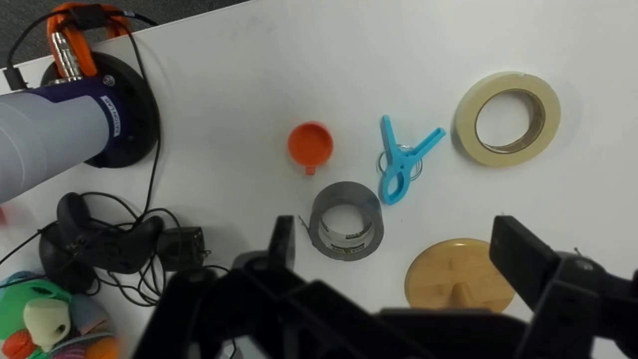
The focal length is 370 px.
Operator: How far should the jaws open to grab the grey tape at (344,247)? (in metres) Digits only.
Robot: 0.099
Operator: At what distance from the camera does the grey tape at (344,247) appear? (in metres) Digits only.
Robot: 0.525
